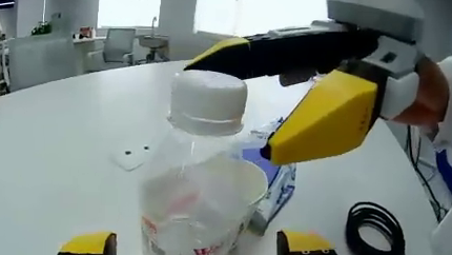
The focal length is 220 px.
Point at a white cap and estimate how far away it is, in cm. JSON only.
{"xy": [207, 104], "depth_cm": 8.1}
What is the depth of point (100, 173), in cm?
29.1
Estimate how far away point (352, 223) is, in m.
0.220
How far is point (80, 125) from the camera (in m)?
0.404
